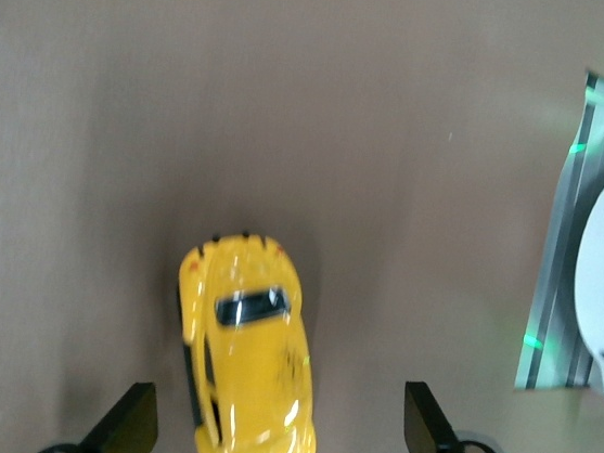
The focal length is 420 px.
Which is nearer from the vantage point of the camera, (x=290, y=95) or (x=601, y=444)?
(x=290, y=95)

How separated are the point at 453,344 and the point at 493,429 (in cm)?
6.7

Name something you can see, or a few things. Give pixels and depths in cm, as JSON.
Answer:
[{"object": "yellow beetle car", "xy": [247, 362], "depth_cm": 13.8}]

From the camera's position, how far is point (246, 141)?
0.17m

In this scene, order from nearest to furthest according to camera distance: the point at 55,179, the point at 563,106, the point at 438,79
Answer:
the point at 55,179, the point at 438,79, the point at 563,106

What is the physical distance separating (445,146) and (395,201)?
38 millimetres

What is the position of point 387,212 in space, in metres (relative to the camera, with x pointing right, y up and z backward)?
(0.040, 0.006, -0.194)

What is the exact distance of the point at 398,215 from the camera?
19.6 centimetres

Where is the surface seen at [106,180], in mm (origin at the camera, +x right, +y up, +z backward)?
(-68, 16, -147)

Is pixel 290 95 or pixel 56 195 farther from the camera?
pixel 290 95

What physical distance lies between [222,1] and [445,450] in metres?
0.16

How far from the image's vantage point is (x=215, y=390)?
5.42 inches

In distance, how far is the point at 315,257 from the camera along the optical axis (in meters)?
0.18

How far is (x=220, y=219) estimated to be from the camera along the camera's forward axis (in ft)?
0.54

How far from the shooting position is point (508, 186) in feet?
0.73

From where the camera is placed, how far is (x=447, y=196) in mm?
207

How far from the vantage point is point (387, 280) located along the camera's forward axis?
19.8 centimetres

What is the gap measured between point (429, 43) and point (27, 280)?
190mm
